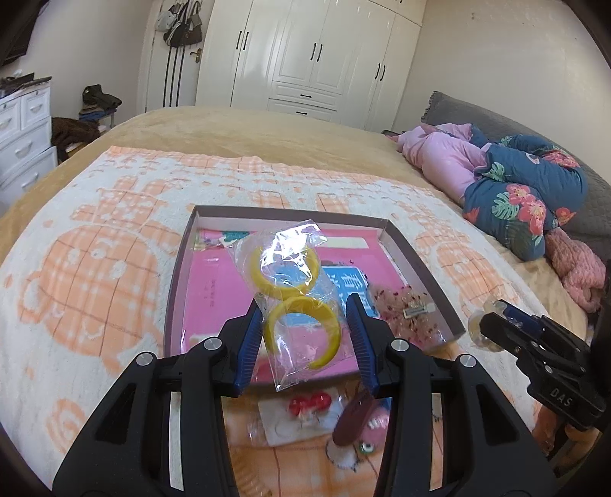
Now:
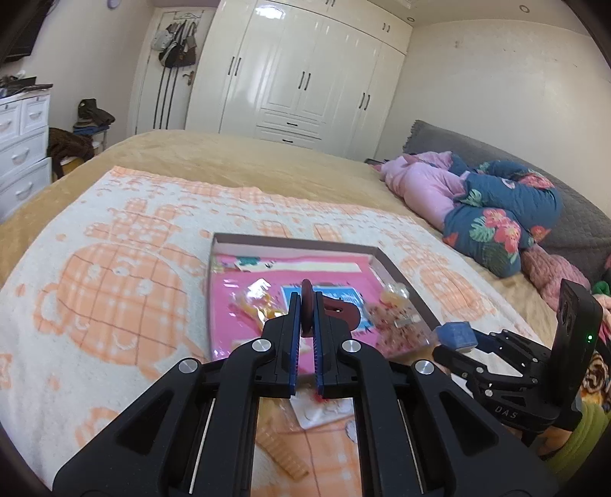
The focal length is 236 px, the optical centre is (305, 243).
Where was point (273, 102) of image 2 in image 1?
[285, 74]
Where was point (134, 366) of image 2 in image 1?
[97, 357]
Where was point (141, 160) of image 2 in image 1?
[141, 137]
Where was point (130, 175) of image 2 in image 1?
[126, 154]
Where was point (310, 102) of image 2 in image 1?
[324, 73]
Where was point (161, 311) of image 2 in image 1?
[131, 295]
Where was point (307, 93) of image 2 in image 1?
[320, 64]
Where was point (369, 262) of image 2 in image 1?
[378, 237]
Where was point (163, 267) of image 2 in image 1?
[140, 246]
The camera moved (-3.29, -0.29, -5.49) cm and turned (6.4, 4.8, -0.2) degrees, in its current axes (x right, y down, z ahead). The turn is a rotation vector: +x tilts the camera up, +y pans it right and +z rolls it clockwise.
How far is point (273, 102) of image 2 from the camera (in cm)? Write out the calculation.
Match in image 1: (285, 74)
Lens distortion: too large to triangulate
Depth by eye: about 222.9 cm
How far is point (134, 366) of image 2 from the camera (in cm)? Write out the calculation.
Match in image 1: (97, 357)
Lens distortion: too large to triangulate
Depth by eye: about 15.6 cm
